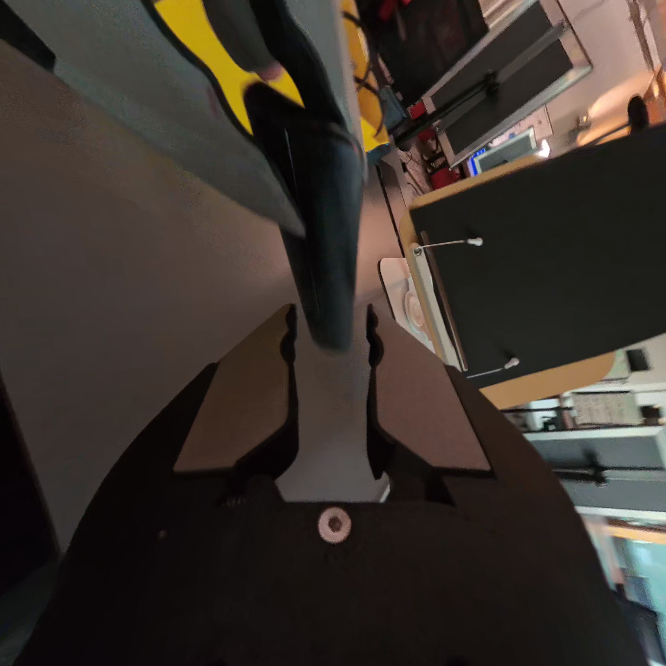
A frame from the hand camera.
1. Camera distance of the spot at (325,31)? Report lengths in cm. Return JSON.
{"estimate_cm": 7.0}
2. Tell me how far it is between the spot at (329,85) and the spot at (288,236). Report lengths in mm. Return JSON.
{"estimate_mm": 46}
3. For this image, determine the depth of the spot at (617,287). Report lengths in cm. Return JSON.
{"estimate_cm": 39.9}
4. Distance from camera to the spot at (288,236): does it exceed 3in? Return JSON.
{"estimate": true}
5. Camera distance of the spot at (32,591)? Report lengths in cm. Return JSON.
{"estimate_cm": 13.7}
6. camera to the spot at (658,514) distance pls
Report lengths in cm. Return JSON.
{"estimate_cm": 68.6}
